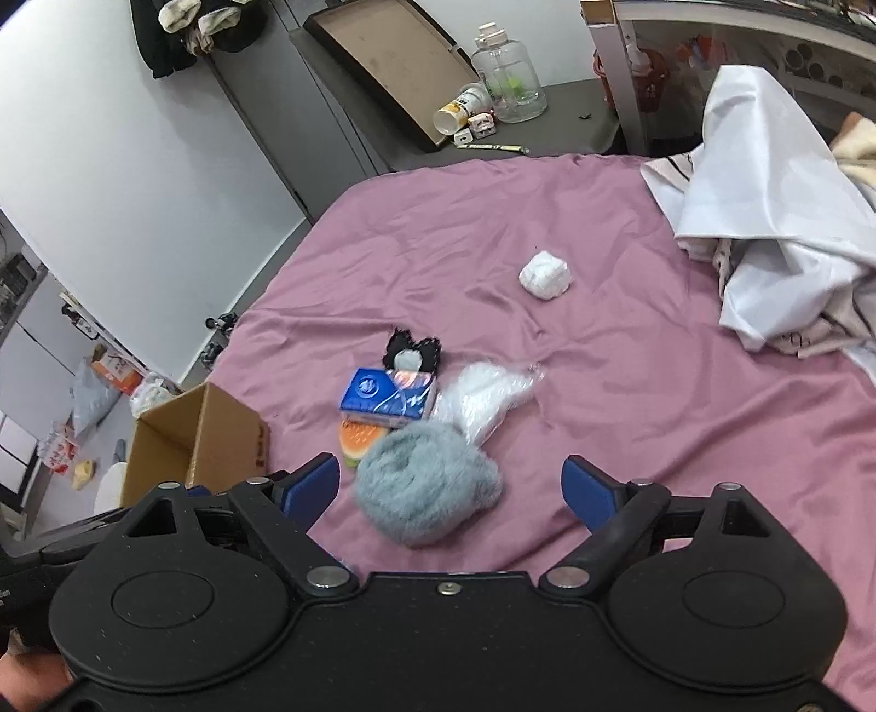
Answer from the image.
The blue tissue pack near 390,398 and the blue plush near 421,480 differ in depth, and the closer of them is the blue plush.
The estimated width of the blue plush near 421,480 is 8.5 centimeters.
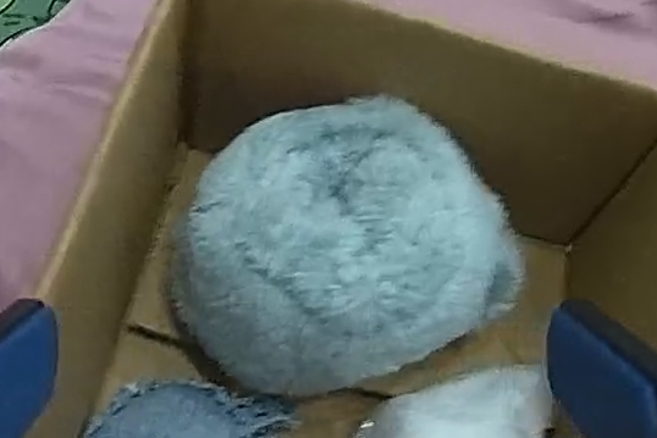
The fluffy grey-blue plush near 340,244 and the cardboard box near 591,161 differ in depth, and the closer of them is the fluffy grey-blue plush.
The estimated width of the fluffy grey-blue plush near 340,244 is 9.3 centimeters.
